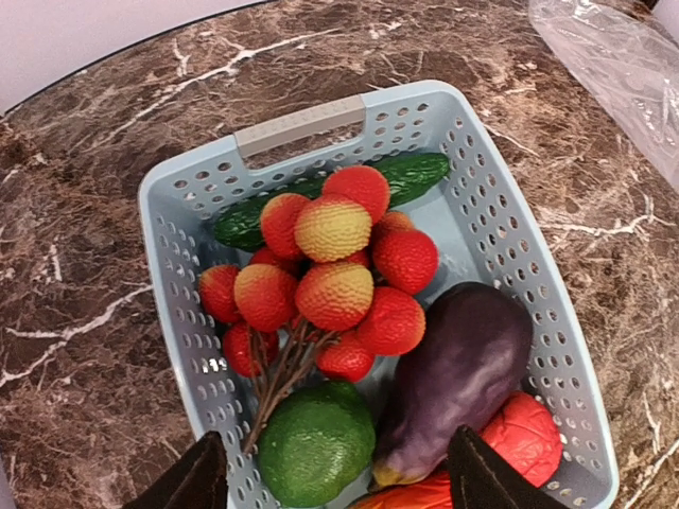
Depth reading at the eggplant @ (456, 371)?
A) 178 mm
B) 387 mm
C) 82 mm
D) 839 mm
A) 178 mm
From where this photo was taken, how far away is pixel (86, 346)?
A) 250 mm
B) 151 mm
A) 250 mm
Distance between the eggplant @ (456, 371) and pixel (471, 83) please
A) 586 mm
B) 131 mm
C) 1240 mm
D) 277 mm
D) 277 mm
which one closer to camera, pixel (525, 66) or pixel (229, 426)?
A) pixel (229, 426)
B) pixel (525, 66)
A) pixel (229, 426)
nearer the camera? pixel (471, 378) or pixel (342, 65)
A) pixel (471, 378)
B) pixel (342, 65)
A) pixel (471, 378)
